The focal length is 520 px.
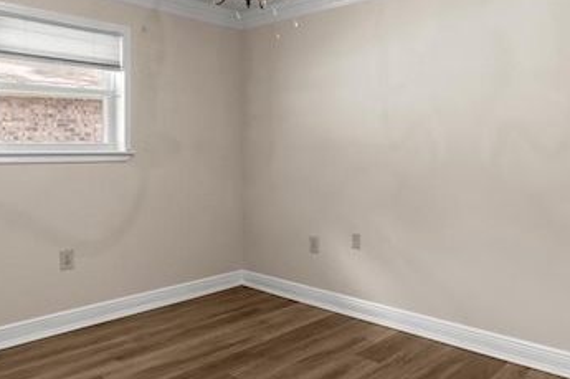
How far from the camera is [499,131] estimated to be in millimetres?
3191

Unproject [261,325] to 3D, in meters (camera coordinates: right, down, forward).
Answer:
(-0.16, 0.94, 3.81)

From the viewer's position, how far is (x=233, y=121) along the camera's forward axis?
15.4 ft

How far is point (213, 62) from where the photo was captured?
177 inches

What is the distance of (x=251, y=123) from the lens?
185 inches

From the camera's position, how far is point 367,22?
12.5 ft

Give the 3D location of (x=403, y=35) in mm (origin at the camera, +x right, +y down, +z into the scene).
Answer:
(845, -1097, 3600)

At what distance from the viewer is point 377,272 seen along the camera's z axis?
388 centimetres

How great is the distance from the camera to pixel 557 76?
2.92 metres

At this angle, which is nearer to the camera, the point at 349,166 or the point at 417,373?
the point at 417,373

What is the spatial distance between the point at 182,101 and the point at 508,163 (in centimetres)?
254

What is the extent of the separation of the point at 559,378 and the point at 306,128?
2.40 metres

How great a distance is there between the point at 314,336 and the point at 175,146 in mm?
1857

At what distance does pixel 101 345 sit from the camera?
346 centimetres

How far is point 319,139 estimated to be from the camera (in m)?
4.19

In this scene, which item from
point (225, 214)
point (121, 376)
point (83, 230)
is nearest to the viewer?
point (121, 376)

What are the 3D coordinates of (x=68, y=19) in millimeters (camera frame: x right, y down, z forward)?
(-1524, -1202, 3546)

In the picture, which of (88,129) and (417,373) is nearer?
(417,373)

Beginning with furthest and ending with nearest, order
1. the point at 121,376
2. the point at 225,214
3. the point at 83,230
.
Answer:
the point at 225,214 → the point at 83,230 → the point at 121,376

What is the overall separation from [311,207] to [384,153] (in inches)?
32.7

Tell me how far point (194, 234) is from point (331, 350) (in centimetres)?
165

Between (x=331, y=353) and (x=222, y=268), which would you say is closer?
(x=331, y=353)

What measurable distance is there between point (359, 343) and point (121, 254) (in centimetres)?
185
